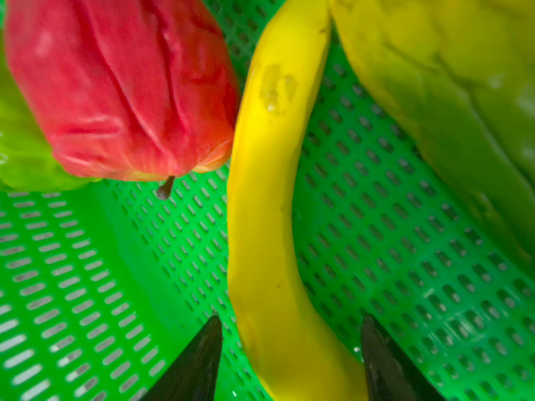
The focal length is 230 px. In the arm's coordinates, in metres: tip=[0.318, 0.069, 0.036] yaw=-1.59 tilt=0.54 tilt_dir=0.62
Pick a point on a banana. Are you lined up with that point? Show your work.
Banana: at (282, 106)
Spot straight below the gripper: (289, 327)
Error right in the image ≈ 0.001 m
Error up in the image ≈ 0.082 m
Image right, in the arm's axes = (cos(yaw), sin(yaw)) = (cos(-1.59), sin(-1.59)) = (-0.019, -1.000)
Image up, in the arm's axes = (-sin(yaw), cos(yaw)) = (1.000, -0.019)
Move = error right · image right + error up · image up = 0.001 · (-0.019, -1.000) + 0.082 · (1.000, -0.019) = (0.082, -0.003) m
Goal = tip + move = (0.318, 0.069) + (0.082, -0.003) = (0.400, 0.066) m
Length of the move = √(0.082² + (-0.003)²) = 0.082 m
Lined up (within 0.02 m)? 0.082 ≥ 0.02, so no
